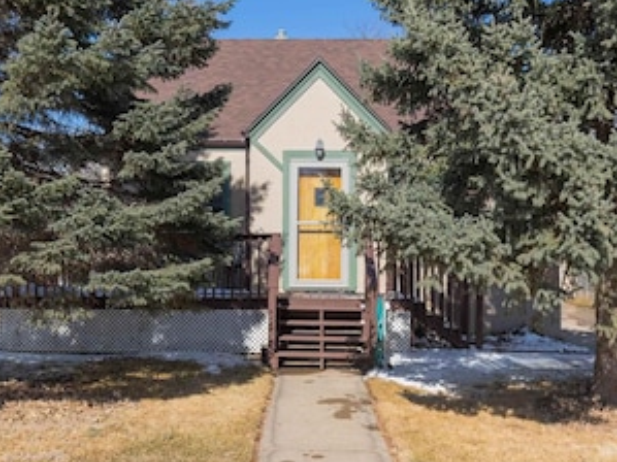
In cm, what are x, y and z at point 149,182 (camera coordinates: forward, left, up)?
(722, 173, 53)

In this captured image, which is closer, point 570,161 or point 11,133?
point 570,161

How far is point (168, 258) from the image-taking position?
733 centimetres

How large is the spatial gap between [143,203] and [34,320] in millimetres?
1657

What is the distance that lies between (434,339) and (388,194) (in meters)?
5.38

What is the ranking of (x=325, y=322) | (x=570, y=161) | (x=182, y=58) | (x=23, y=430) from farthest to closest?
(x=325, y=322), (x=182, y=58), (x=23, y=430), (x=570, y=161)

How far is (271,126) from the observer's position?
11063 millimetres

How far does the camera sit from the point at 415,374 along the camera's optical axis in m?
8.70

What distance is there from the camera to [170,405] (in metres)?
7.03

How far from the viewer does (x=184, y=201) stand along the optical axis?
6.83 metres

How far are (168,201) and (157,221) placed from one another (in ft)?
1.13

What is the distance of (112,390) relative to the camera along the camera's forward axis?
764cm

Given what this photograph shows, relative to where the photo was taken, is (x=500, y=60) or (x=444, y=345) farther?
(x=444, y=345)

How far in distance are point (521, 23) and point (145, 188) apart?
4146 millimetres

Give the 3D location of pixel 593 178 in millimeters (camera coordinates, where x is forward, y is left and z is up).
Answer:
(5071, -2137, 397)

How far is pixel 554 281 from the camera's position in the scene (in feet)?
19.8

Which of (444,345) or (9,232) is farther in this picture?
(444,345)

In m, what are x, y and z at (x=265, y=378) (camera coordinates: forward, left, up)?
(8.45, 0.55, -1.86)

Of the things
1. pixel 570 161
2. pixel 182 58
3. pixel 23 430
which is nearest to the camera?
pixel 570 161

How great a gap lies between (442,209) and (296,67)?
8.73 metres

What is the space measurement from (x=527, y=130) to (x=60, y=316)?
4.49 meters

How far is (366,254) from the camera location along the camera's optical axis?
9.53 metres

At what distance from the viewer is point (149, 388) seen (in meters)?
7.79
